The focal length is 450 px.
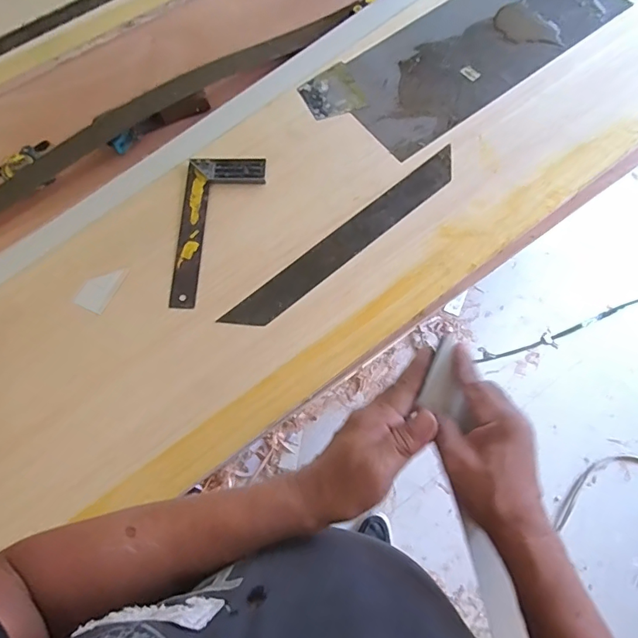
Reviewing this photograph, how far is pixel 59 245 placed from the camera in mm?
712

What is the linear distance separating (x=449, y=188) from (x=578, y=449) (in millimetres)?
1012

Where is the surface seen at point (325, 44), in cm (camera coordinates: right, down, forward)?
(1.1, -48.9, 81.0)

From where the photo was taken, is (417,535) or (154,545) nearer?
(154,545)

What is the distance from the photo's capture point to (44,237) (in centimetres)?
71.3

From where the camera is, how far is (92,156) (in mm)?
746

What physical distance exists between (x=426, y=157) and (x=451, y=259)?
0.183m

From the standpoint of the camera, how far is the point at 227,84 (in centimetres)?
79.3

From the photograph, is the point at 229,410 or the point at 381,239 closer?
the point at 229,410

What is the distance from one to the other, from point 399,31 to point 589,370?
3.690 feet

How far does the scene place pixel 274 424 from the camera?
24.30 inches

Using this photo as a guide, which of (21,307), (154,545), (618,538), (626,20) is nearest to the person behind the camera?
(154,545)

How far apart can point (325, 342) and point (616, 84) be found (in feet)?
2.170

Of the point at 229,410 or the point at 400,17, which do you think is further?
the point at 400,17

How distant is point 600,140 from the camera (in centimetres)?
73.0

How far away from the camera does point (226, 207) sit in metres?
0.713

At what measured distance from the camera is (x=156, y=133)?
0.779m

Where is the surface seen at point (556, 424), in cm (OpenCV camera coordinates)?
(70.1, 31.2, 134.1)

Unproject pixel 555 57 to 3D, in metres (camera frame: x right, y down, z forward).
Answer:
(0.413, -0.456, 0.791)

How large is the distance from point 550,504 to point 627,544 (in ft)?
0.679

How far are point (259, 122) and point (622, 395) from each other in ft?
4.283

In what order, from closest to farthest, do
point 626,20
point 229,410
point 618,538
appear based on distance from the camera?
point 229,410 → point 626,20 → point 618,538

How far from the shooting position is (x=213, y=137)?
0.746 meters
